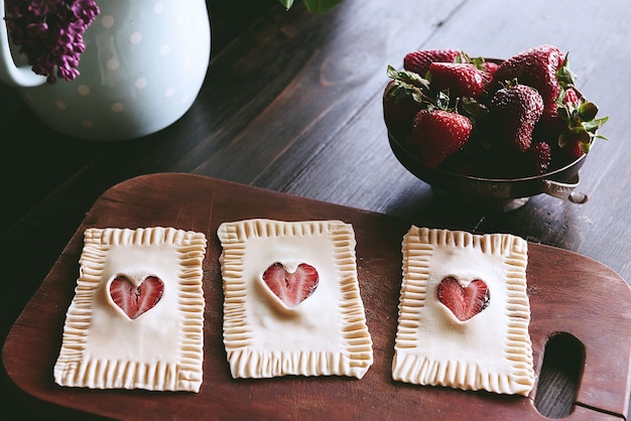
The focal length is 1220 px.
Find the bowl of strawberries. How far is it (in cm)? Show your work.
Pixel: (490, 124)
Endpoints: (383, 108), (603, 138)
Apparent size = √((603 - 383)² + (138 - 108)²) = 222 px
Real size ≈ 14.9 cm
Distance = focal length × real size / apparent size = 1220 × 14.9 / 222 = 81.9 cm
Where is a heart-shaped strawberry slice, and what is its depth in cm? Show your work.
Pixel: (291, 282)
Endpoints: (263, 280), (317, 285)
Apparent size = √((317 - 263)² + (285 - 280)²) = 54 px
Real size ≈ 3.5 cm
Distance = focal length × real size / apparent size = 1220 × 3.5 / 54 = 79.1 cm
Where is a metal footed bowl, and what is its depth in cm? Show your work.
Pixel: (493, 186)
Endpoints: (400, 162), (586, 196)
Apparent size = √((586 - 400)² + (196 - 162)²) = 189 px
Real size ≈ 12.7 cm
Distance = focal length × real size / apparent size = 1220 × 12.7 / 189 = 82.0 cm
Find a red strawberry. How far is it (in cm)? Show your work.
Pixel: (535, 73)
Endpoints: (509, 58), (560, 87)
Apparent size = √((560 - 509)² + (87 - 58)²) = 59 px
Real size ≈ 3.9 cm
Distance = focal length × real size / apparent size = 1220 × 3.9 / 59 = 80.6 cm
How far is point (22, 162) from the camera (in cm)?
92.3
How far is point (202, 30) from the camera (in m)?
0.894
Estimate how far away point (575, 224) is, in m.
0.873
